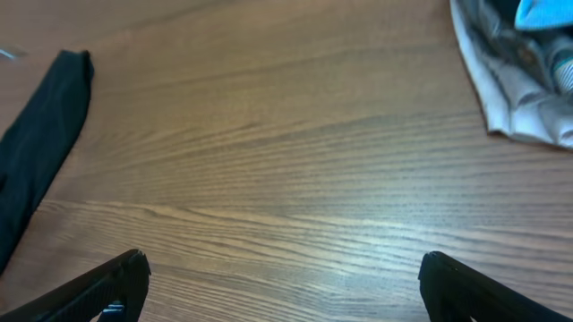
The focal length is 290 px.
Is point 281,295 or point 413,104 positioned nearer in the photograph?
point 281,295

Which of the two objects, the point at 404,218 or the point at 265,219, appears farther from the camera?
the point at 265,219

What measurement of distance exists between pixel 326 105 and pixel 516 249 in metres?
0.235

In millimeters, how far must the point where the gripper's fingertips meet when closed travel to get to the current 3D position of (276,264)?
227

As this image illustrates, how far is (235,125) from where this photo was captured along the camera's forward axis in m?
0.402

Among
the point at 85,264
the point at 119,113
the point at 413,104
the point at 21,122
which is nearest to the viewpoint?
the point at 413,104

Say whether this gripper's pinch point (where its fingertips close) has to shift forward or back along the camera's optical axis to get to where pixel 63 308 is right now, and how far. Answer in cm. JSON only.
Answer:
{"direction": "back", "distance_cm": 3.5}

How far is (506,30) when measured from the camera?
0.766ft

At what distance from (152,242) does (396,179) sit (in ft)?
1.018

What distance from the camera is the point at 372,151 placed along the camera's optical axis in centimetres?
31.7

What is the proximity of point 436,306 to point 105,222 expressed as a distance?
46.0 centimetres

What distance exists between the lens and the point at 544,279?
22.6 cm

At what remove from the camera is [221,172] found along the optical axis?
38.0 cm

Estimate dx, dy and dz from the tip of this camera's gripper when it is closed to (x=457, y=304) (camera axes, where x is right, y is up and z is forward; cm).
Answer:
(4.6, -0.4, -1.9)

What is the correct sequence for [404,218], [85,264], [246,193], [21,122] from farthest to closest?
[21,122]
[85,264]
[246,193]
[404,218]

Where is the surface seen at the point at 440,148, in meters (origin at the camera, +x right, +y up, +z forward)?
(0.157, 0.011, 0.292)

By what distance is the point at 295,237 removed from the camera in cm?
31.2

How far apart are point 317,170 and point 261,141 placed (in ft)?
0.287

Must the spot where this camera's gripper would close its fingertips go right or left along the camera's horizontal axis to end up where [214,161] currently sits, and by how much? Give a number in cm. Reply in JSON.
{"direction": "left", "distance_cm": 9.3}

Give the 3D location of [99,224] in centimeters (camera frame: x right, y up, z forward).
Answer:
(-27.2, -9.7, 42.5)

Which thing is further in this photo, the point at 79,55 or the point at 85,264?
the point at 79,55

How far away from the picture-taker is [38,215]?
1.597 ft

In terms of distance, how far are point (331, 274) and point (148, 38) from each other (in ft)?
1.816

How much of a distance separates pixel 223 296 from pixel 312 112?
0.238m

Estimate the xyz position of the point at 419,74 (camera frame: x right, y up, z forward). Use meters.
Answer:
(0.155, 0.097, 0.330)

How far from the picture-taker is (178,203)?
38.7cm

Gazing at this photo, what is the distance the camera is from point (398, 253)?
0.270m
